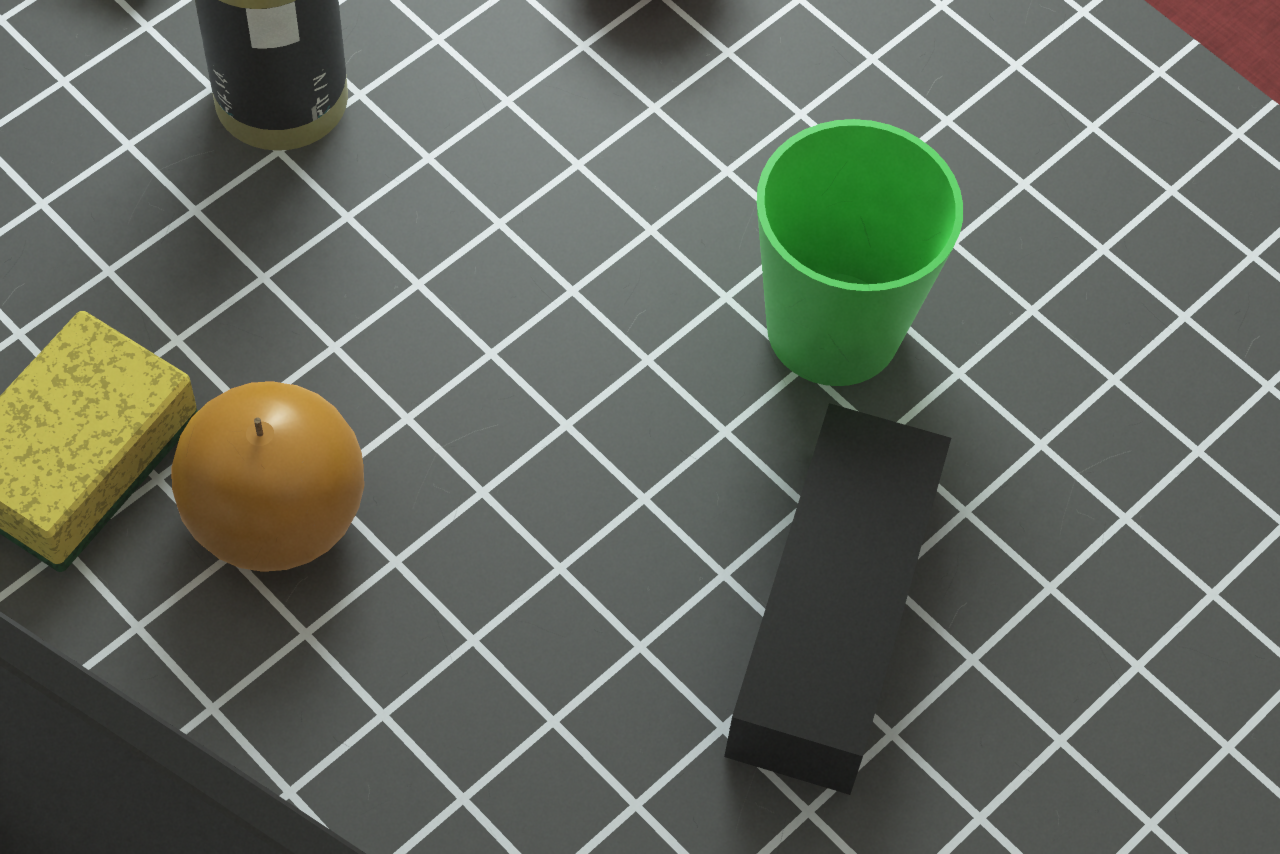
### Would you say the sponge at (83, 436) sits under 70 cm away from the camera? True or false?
False.

### Would you say the cup at (851, 233) sits under 40 cm away from the camera? True or false?
False.

### Would you say the block at (837, 600) sits under 140 cm away from the camera? True or false?
True.

### Would you say the spot at pixel (817, 248) sits under 200 cm away from the camera? True or false?
True.

### Would you say the spot at pixel (1147, 606) sits under 170 cm away from the camera? True or false?
True.

### Would you say the spot at pixel (1224, 110) sits under 70 cm away from the camera? True or false?
False.

### what is distance of the spot at pixel (263, 563) to the camera
Report lengths in cm. Number only.
91.8

